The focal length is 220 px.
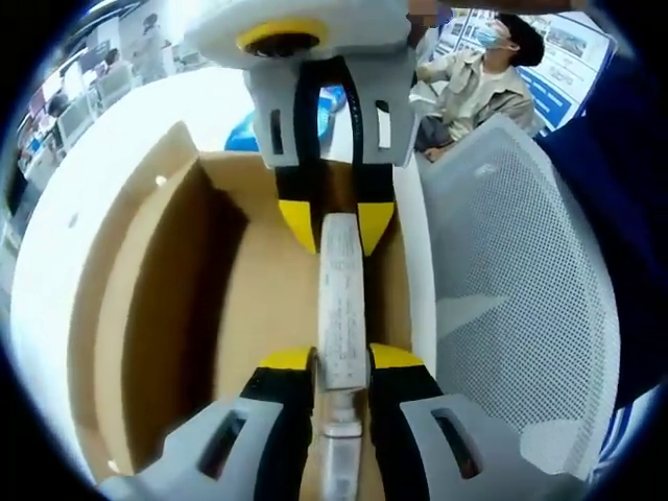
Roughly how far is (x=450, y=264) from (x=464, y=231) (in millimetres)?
60

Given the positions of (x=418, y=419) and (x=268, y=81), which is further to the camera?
(x=268, y=81)

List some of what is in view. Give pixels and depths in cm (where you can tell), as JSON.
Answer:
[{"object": "open shoe box", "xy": [157, 313]}, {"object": "seated person", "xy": [480, 84], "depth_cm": 54.6}, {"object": "mesh chair", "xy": [511, 282]}]

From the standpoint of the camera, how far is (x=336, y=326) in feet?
0.34

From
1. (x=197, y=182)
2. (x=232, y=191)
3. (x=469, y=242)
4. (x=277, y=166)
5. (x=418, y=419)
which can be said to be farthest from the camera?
(x=469, y=242)

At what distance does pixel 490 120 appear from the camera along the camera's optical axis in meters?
0.20

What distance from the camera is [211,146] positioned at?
0.871 feet

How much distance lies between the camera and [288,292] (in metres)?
0.18

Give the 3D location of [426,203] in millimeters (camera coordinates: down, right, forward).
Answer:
(-65, 120, 295)

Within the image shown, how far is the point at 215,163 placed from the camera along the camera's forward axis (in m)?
0.14

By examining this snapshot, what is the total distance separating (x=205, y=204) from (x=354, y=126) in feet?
0.44

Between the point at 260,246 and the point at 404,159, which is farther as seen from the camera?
the point at 260,246

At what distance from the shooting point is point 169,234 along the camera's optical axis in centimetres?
11.7

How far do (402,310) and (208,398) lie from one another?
17.2 cm

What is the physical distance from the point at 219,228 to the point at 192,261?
4.8 centimetres

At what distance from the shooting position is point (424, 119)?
879 mm

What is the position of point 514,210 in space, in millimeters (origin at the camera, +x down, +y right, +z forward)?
(-43, 190, 187)

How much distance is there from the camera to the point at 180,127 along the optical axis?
123 mm
